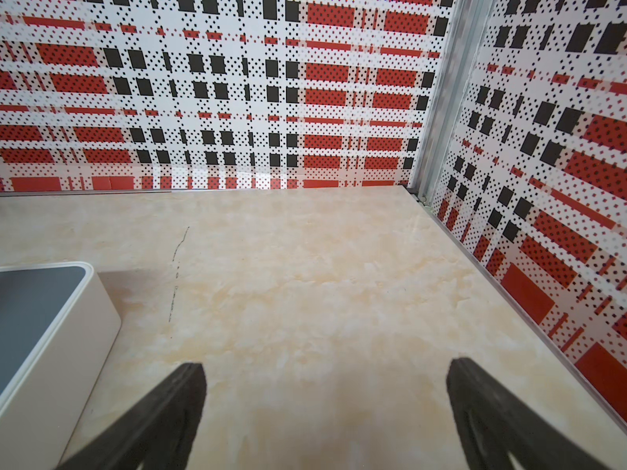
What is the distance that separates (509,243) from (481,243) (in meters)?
0.050

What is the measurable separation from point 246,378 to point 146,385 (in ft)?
0.239

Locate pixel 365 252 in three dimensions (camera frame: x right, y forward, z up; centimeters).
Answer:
(6.8, 34.0, -2.0)

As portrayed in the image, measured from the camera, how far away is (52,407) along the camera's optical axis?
16.2 centimetres

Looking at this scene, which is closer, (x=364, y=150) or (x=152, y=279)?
(x=152, y=279)

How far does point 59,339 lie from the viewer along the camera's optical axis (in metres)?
0.171

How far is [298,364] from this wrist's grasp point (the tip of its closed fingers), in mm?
134

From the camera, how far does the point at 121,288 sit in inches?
10.84

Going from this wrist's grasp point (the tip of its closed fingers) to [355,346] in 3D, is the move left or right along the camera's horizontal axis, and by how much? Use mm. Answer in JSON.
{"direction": "right", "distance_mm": 34}

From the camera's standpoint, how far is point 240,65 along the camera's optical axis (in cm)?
40.3

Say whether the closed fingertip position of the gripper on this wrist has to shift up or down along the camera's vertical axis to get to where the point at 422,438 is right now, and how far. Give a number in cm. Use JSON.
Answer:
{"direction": "down", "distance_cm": 8.2}

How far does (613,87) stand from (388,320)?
0.958 feet

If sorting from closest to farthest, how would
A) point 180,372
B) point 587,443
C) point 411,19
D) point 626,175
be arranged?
point 180,372 < point 587,443 < point 626,175 < point 411,19

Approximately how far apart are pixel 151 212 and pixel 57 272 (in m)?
0.194

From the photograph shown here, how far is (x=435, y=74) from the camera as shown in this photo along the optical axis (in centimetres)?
43.2

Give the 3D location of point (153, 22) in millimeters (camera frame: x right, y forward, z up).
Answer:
(-219, 365, 272)

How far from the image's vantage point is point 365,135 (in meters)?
0.475

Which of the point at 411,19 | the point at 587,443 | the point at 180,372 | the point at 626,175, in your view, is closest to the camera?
the point at 180,372

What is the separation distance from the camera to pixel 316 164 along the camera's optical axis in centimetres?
49.2

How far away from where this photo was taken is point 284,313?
258 millimetres

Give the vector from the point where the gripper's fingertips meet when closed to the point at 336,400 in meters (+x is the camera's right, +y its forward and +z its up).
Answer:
(0.014, 0.103, -0.066)

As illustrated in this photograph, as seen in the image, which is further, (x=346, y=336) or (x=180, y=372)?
(x=346, y=336)

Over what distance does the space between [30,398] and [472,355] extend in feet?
1.002

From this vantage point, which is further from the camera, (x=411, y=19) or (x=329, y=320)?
(x=411, y=19)

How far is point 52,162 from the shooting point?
0.446 m

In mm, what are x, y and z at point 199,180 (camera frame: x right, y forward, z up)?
(-205, 483, 92)

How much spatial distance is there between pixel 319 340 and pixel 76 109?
0.486 meters
